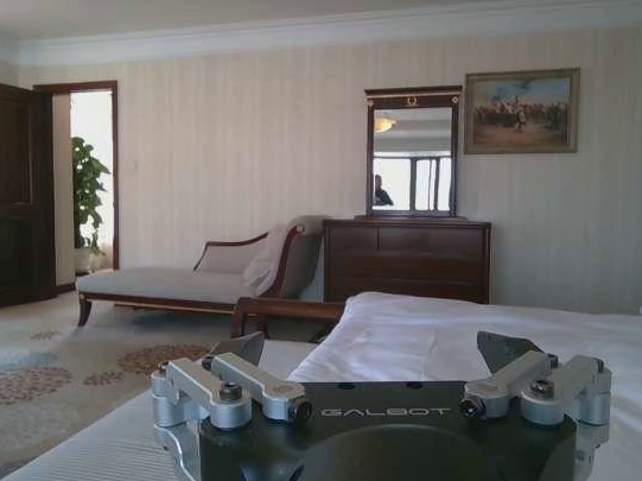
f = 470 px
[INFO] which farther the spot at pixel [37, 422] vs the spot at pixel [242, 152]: The spot at pixel [242, 152]
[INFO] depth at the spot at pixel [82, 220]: 4.86 m
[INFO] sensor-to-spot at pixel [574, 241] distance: 3.31 m
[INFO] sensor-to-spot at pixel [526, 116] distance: 3.34 m
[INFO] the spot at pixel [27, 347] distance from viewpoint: 3.18 m
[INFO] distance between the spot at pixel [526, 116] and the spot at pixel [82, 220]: 4.27 m
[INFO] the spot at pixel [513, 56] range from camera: 3.34 m
